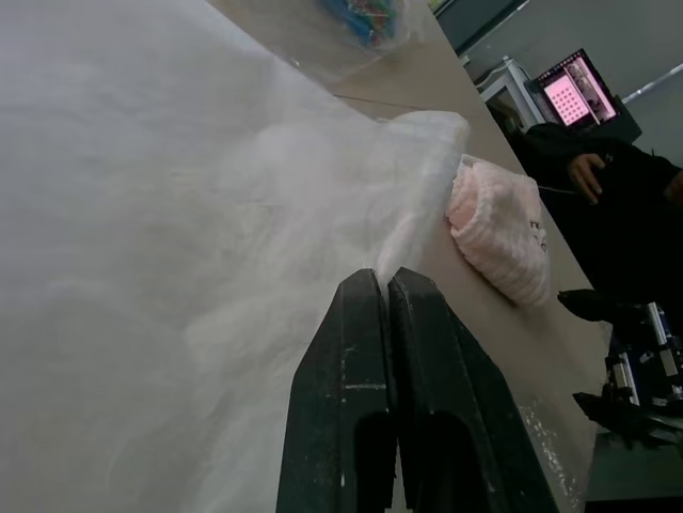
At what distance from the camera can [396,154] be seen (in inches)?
5.31

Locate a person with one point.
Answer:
[608, 181]

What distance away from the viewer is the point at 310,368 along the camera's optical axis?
65 mm

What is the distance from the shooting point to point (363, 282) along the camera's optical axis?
83 millimetres

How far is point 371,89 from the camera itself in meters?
0.381

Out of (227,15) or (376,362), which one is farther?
(227,15)

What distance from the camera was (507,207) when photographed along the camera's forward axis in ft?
1.214

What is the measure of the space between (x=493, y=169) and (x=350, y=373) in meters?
0.373

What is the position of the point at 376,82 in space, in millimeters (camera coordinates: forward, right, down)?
(395, 33, -165)

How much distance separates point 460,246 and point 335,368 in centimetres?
31.8

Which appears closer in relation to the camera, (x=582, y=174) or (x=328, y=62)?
(x=328, y=62)

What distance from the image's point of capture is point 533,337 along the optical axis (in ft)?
1.310

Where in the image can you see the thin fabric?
[161,213]

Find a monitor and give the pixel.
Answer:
[576, 86]

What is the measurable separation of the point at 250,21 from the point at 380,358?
27.9 centimetres

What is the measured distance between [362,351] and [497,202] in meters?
0.331

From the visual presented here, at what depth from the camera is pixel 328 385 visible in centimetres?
6.1

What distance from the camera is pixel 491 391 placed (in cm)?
6.1

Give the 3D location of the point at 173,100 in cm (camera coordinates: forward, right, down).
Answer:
(16.6, -6.7, -6.2)
